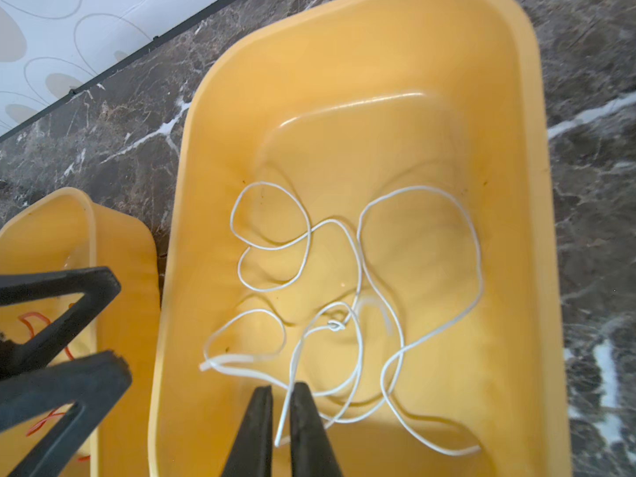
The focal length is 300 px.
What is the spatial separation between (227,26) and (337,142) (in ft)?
0.547

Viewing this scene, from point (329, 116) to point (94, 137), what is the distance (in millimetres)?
286

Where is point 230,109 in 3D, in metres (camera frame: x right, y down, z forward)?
(-0.056, -0.077, 0.179)

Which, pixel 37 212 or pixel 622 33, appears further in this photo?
pixel 37 212

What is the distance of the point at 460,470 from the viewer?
0.149 m

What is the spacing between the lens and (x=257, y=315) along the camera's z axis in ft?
0.643

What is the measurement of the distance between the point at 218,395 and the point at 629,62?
26.6cm

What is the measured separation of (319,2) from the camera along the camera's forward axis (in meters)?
0.224

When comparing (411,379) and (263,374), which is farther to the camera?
(263,374)

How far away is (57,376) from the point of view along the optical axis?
8.2 centimetres

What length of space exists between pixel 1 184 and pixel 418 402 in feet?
1.894

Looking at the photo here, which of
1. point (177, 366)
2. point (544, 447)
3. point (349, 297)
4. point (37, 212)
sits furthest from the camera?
point (37, 212)

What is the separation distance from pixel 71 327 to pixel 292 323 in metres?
0.119

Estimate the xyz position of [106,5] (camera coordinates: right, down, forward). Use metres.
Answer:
(-0.227, -0.235, 0.284)

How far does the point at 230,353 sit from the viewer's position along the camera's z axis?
186 mm

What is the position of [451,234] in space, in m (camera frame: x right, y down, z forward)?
(0.068, -0.002, 0.164)

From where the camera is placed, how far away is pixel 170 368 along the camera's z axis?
0.480 ft

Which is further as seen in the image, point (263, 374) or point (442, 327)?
point (263, 374)

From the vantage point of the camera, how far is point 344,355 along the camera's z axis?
0.175 meters

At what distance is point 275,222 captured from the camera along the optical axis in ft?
0.665

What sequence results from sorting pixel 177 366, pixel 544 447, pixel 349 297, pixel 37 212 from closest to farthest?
pixel 544 447, pixel 177 366, pixel 349 297, pixel 37 212

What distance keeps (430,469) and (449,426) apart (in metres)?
0.022

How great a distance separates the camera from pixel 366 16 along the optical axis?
0.140 metres
